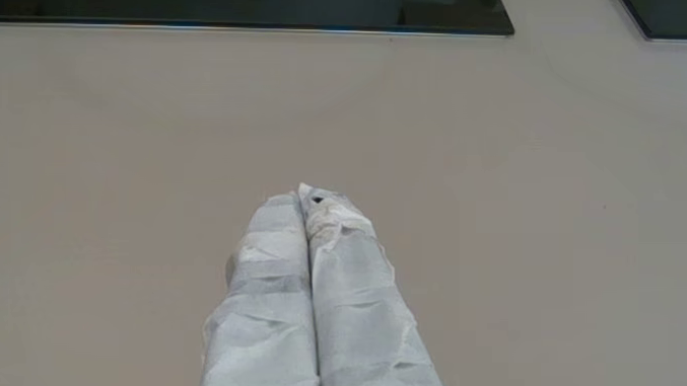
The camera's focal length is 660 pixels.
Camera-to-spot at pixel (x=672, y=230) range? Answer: Maybe 30.8 cm.
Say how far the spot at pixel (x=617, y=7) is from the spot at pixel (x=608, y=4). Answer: Approximately 0.6 cm.
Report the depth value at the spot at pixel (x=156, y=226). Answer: About 27.3 cm.
